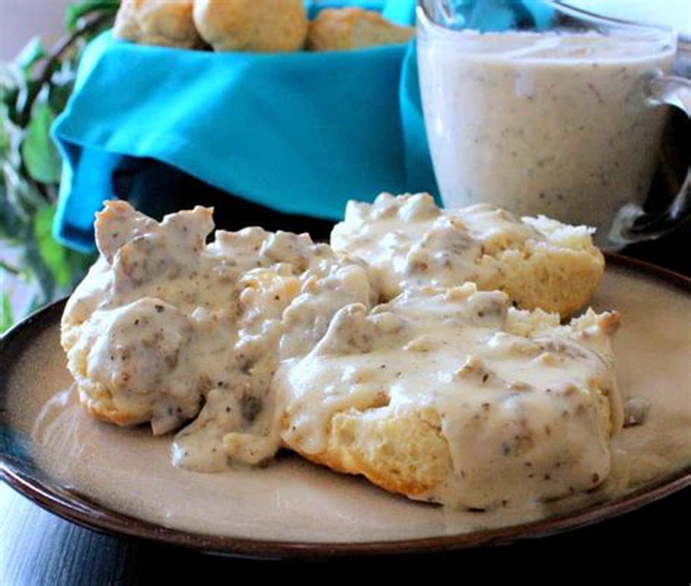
The range from the camera to the biscuit at x=458, y=400 is 394 millimetres.
The overall length of the biscuit at x=458, y=400 works out to 78 millimetres.
